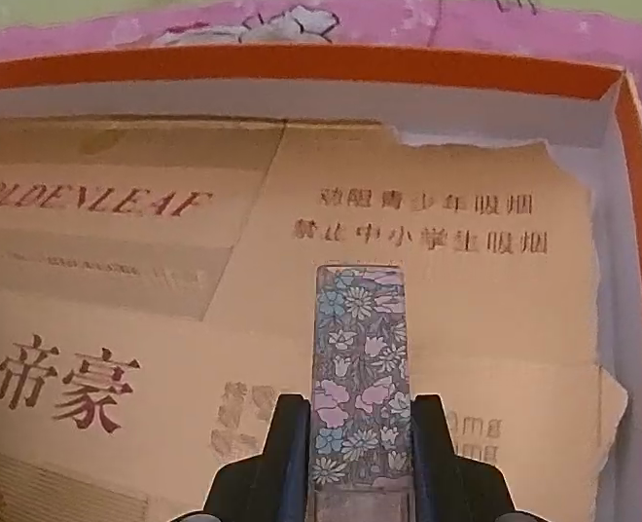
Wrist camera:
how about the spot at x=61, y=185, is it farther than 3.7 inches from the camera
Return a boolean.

True

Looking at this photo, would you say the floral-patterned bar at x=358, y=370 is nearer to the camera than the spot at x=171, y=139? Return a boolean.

True

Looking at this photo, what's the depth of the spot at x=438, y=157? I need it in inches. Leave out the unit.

7.3

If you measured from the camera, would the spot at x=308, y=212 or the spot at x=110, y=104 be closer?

spot at x=308, y=212

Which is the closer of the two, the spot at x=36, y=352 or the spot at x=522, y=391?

spot at x=522, y=391

